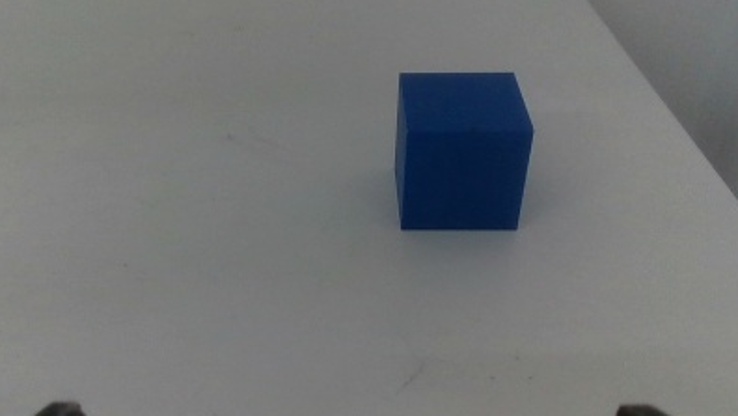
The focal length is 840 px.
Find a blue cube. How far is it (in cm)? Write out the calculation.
Pixel: (463, 144)
Edge pixels: (464, 73), (464, 228)
Size in the image = 228 − 73 = 155 px
True size ≈ 6.9 cm
Distance from the camera = focal length × true size ÷ size in the image = 840 × 6.9 ÷ 155 = 37.4 cm
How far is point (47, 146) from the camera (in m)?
0.429
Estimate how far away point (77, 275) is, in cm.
35.1
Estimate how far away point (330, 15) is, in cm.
55.3
